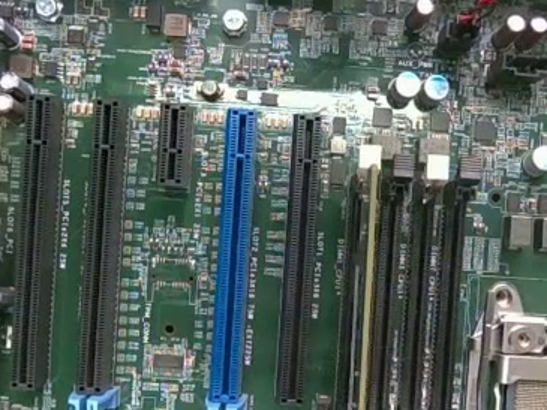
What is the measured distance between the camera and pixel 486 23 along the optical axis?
193 millimetres

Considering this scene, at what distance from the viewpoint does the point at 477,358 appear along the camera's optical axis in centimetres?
18.4

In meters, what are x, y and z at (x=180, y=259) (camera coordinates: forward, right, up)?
(0.190, -0.029, -0.018)

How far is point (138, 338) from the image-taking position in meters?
0.189

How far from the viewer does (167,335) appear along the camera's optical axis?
7.43 inches

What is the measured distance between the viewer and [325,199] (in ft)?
0.625

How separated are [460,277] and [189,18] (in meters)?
0.121

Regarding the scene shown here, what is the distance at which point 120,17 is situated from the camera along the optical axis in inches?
7.74

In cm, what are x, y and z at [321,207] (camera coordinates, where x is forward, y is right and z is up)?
(19.0, 1.6, -0.1)

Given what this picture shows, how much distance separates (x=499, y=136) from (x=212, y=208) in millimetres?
97

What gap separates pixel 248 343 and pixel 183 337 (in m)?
0.021

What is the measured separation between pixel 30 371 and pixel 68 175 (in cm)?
6.2

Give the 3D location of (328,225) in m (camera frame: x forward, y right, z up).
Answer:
(0.190, 0.018, -0.007)

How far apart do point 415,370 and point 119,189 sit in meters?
0.110

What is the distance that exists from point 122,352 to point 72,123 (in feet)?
0.245

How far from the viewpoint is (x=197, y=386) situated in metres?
0.187

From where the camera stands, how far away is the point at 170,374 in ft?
0.616

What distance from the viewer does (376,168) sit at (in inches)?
6.77
